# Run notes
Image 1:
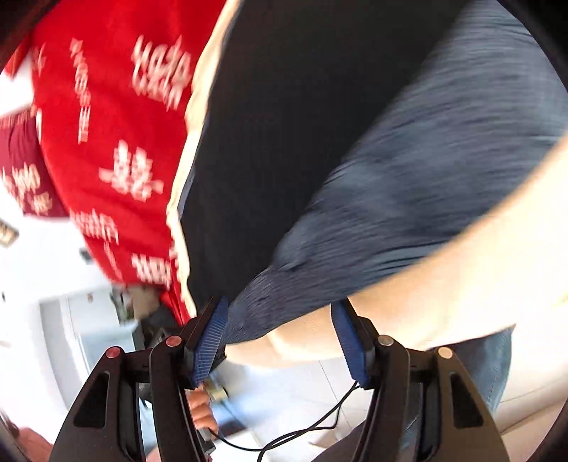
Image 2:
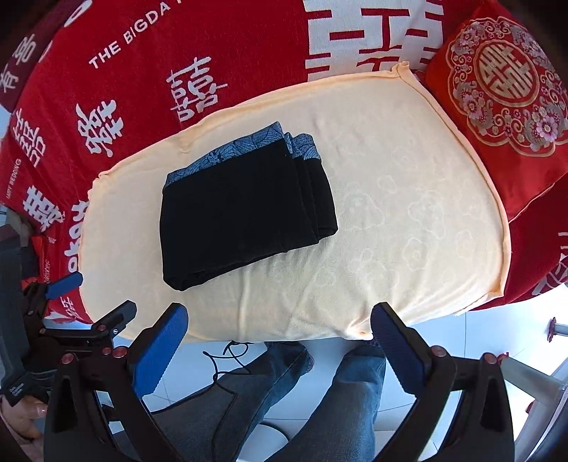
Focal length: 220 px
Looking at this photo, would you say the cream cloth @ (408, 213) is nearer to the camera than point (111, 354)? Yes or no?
no

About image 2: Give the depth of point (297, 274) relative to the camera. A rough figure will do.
approx. 33 cm

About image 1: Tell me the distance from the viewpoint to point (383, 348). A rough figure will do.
approx. 7 cm

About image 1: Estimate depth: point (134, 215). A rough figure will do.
approx. 64 cm

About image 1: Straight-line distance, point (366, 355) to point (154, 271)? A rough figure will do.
approx. 130 cm

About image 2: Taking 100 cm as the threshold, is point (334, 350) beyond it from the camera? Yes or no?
no

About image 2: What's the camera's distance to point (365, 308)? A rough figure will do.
approx. 31 cm

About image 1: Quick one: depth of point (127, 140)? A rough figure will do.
approx. 41 cm

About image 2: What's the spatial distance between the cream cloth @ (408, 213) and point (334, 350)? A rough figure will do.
approx. 62 cm

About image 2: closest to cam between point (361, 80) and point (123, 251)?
point (361, 80)

